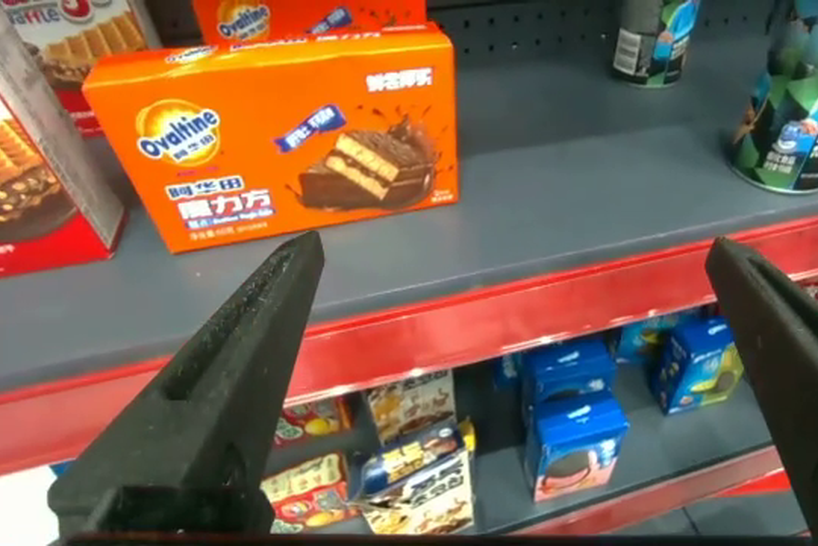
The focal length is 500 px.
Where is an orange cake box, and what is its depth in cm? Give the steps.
Position in the image: (282, 137)
Edges: (119, 156), (455, 122)
Size in the image = √((455 − 119)² + (156 − 122)²) = 338 px
Physical size ≈ 16.9 cm
Depth = focal length × physical size ÷ size in the image = 500 × 16.9 ÷ 338 = 25.0 cm
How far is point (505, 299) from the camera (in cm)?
26.9
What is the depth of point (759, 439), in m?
0.653
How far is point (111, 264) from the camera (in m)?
0.279
